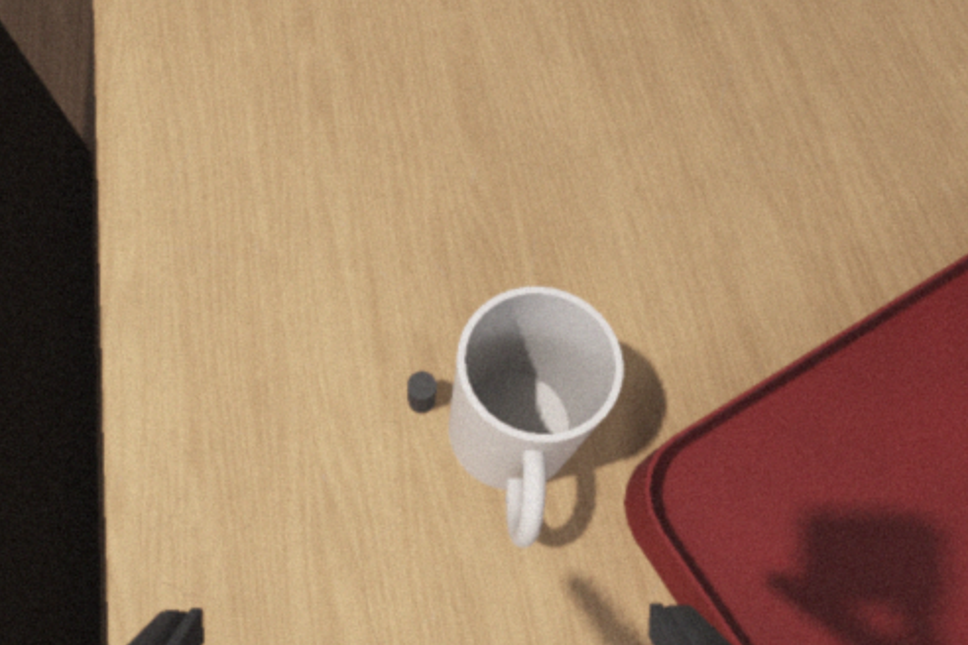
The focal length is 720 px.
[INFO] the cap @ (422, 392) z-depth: 38.5 cm
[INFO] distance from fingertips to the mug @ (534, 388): 29.3 cm
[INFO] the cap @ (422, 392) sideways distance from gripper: left: 0.2 cm
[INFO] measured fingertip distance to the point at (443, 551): 26.3 cm
